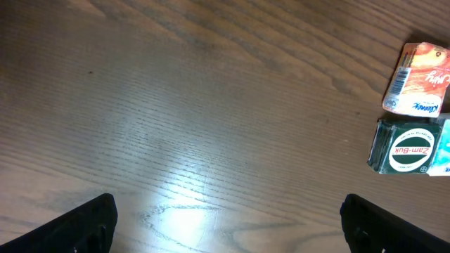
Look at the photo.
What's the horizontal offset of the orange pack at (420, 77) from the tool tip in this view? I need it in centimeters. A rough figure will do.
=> 20 right
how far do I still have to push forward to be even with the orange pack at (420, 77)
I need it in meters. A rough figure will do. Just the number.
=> 0.16
